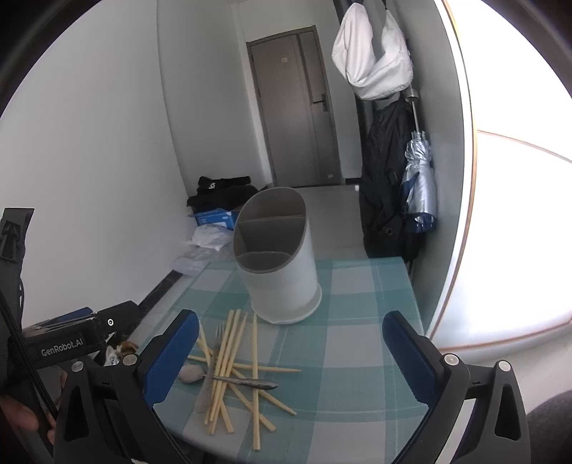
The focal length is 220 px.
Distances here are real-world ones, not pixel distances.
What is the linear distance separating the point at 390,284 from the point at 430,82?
405 mm

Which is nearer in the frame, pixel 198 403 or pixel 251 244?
pixel 198 403

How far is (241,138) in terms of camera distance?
202.0 cm

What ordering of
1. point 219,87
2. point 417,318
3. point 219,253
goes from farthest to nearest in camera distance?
point 219,87 > point 219,253 > point 417,318

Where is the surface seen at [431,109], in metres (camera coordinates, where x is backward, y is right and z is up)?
(-0.318, 0.286, 0.285)

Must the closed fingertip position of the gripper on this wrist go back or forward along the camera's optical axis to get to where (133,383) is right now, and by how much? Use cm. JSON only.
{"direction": "back", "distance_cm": 8.1}

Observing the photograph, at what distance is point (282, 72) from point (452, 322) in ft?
8.682

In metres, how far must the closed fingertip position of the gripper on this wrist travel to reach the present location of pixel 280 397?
0.159

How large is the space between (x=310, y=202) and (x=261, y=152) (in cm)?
96.9

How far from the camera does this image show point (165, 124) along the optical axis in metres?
1.053

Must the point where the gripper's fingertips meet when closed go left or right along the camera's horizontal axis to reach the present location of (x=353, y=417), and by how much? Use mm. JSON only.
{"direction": "right", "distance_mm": 63}

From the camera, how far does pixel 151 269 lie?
104.8 cm

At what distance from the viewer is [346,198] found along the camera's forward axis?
2.024 metres

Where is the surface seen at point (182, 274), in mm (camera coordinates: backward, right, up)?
(-1262, -687, -165)

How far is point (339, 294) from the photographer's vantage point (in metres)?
0.352

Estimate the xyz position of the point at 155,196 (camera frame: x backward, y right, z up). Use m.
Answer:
(-1.067, -0.781, 0.294)

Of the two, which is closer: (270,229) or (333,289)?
(270,229)

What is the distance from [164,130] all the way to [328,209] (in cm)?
139.4

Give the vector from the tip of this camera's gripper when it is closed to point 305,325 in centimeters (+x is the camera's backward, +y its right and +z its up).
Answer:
(-17.8, 1.9, -7.6)

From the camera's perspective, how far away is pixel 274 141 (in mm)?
2378

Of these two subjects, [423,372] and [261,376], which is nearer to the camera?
[423,372]

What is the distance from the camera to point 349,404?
0.190 meters

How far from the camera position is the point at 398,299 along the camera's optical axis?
0.313 meters

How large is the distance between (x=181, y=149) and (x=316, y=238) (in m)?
1.103

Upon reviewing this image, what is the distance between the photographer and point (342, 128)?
2089mm

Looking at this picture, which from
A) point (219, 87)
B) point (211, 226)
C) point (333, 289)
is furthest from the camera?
point (219, 87)

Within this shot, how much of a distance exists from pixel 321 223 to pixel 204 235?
814 millimetres
